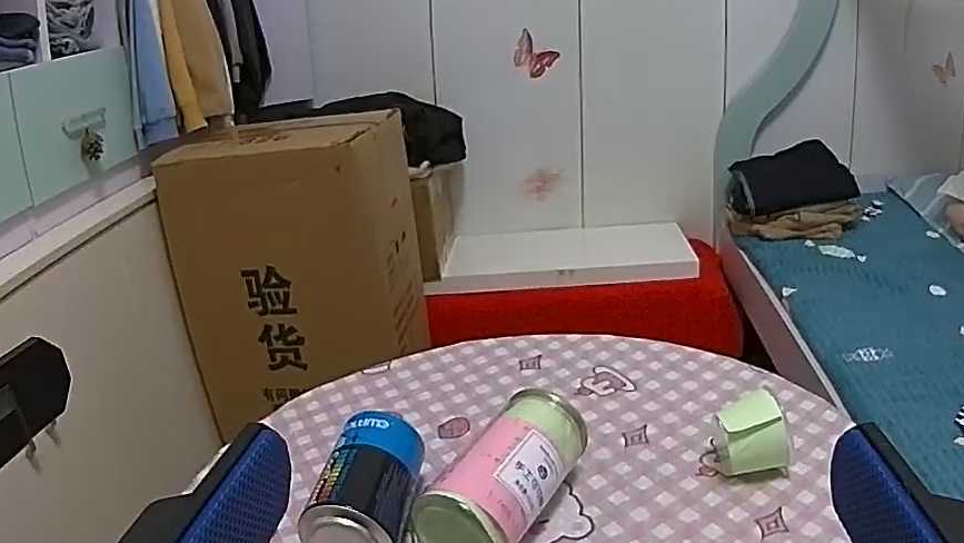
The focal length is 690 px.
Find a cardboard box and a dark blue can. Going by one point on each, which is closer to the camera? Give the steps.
Cardboard box: at (433, 189), depth ≈ 167.1 cm
Dark blue can: at (358, 511), depth ≈ 38.5 cm
Compare the depths: 38.5 < 167.1
Closer: dark blue can
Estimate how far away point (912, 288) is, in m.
1.38
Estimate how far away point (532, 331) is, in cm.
163.6
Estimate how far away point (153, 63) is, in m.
1.22
